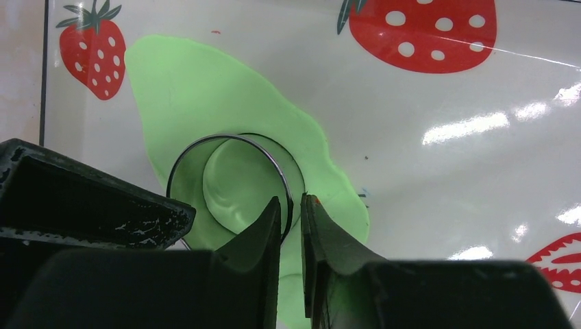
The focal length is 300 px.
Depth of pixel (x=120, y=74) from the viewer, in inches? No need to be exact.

8 in

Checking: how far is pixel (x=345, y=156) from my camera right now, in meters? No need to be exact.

0.16 m

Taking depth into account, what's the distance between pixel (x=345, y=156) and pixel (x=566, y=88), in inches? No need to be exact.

4 in

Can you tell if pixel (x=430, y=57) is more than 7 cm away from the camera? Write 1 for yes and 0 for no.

1

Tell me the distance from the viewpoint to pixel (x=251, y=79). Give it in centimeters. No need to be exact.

17 cm

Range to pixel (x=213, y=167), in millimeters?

182 mm

